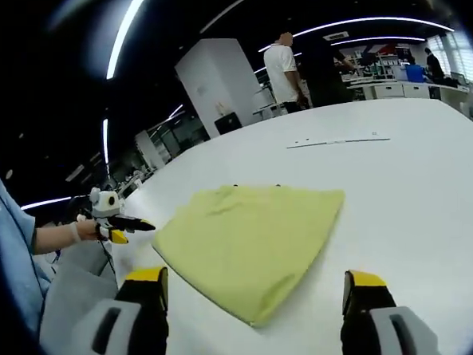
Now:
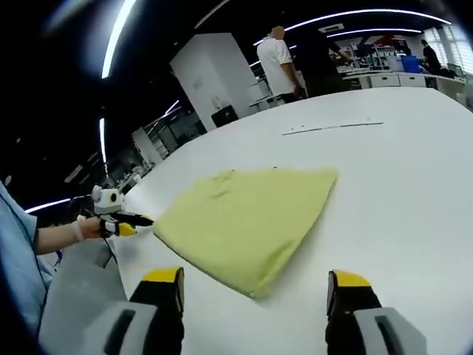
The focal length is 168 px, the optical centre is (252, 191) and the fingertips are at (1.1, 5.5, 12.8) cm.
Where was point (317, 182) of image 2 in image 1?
[321, 204]
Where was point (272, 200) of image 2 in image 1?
[275, 223]
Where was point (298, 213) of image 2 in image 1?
[302, 240]
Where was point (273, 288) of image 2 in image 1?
[275, 318]
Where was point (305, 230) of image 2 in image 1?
[310, 260]
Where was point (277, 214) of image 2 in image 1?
[281, 239]
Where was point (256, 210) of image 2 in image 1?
[258, 232]
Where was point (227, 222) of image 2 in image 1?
[228, 244]
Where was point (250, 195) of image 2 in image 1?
[253, 215]
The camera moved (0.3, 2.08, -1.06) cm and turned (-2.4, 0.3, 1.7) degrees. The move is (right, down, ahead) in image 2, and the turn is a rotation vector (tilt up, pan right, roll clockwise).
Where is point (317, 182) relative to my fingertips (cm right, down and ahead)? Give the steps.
In image 1: (321, 204)
Lens distortion: too large to triangulate
Depth by eye ~ 23.1 cm
Right of the camera ~ 9.3 cm
Down from the camera ~ -1.4 cm
From the fingertips = (right, down, depth) - fingertips = (9.3, -1.4, 23.1) - (1.1, 5.5, 12.8) = (8.2, -6.9, 10.3) cm
Is that point where the fingertips would close? no
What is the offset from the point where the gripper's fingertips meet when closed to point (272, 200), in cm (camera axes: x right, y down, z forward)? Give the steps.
In image 1: (275, 223)
Lens distortion: small
Without the rotation = (275, 223) rotated by (2.4, -0.3, -1.7) degrees = (275, 215)
Shift in y = 215 - 200 = 15 px
Pixels from centre = 215 - 191 = 24 px
Depth = (focal length * move down - pixels from centre * move ahead) / shift = (168 * 2.08 - 24 * (-1.06)) / 15 = (349.44 - (-25.44)) / 15 = 374.88 / 15 = 25.0 cm
Right of the camera = (x - centre x) * depth / focal length = (272 - 252) * 25.0 / 168 = 3.0 cm
Down from the camera = (y - centre y) * depth / focal length = (200 - 191) * 25.0 / 168 = 1.3 cm
From the fingertips = (right, down, depth) - fingertips = (3.0, 1.3, 25.0) - (1.1, 5.5, 12.8) = (1.9, -4.2, 12.2) cm
Is that point where the fingertips would close? no
